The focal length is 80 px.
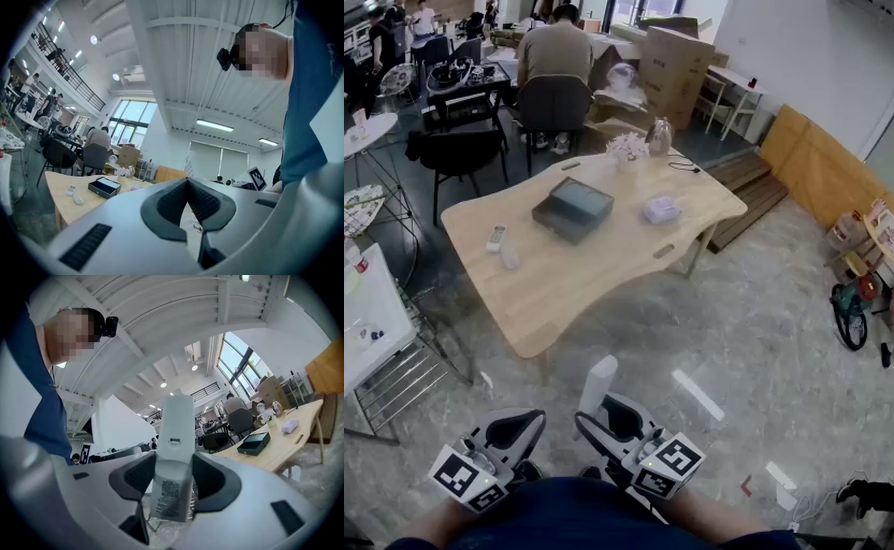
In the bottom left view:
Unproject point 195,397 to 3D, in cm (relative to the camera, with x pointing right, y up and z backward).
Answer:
(205.5, 147.4, -719.7)

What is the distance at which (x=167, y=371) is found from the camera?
6.55 meters

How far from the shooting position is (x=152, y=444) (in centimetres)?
428.5

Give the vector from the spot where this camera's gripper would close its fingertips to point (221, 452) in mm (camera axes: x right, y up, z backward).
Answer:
(611, -451, -776)

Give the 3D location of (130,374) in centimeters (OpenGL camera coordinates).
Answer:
(-92.6, 83.2, -155.7)

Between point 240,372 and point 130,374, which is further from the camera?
point 240,372

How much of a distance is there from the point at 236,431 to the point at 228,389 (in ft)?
18.45

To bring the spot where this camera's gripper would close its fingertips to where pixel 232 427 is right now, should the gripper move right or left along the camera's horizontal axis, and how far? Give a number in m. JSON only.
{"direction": "right", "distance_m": 1.106}

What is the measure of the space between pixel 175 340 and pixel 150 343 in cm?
48.2

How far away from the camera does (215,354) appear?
457.1 cm

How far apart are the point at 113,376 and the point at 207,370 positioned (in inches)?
283.54

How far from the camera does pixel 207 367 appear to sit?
19.812 ft

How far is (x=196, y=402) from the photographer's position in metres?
6.87

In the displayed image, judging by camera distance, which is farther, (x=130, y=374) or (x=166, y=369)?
(x=166, y=369)

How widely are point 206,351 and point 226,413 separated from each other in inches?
220.95

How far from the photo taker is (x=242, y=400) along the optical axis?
132.0 centimetres

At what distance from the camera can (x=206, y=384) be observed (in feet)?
23.30

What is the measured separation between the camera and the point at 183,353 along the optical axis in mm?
5127

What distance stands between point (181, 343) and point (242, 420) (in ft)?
6.05

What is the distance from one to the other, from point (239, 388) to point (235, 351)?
7.950 ft

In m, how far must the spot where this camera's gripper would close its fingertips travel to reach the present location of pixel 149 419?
7.92

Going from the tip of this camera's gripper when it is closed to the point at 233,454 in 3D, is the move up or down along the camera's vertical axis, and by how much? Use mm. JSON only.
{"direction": "down", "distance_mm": 380}

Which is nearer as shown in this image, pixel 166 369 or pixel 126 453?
pixel 126 453

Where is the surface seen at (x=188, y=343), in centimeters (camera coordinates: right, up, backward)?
(32.0, 144.3, -135.7)

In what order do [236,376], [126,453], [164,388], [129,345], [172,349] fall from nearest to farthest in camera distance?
1. [126,453]
2. [129,345]
3. [172,349]
4. [236,376]
5. [164,388]

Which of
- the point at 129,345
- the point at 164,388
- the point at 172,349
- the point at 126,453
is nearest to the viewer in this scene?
the point at 126,453

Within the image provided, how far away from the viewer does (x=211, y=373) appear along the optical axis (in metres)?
6.84
